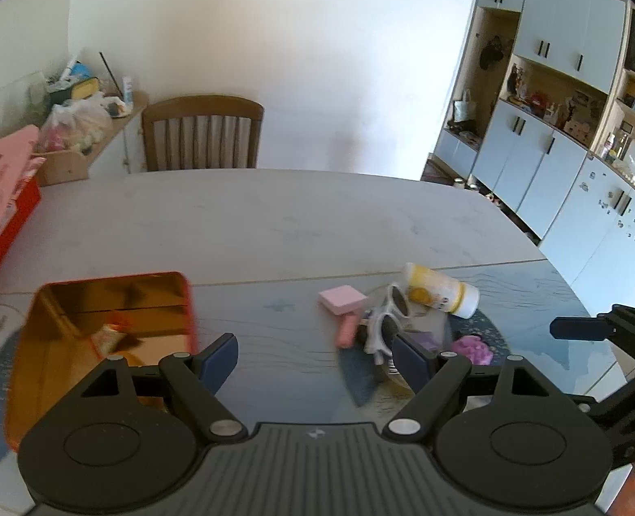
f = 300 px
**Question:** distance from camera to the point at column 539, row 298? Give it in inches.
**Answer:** 17 inches

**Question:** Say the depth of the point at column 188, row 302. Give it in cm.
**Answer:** 25 centimetres

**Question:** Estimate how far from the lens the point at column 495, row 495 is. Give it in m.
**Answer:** 0.03 metres

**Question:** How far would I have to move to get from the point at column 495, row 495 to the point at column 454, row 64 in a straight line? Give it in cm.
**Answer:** 153 centimetres

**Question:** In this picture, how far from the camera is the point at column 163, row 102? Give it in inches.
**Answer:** 35 inches

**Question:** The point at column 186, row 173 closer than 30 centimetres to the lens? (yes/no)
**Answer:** no

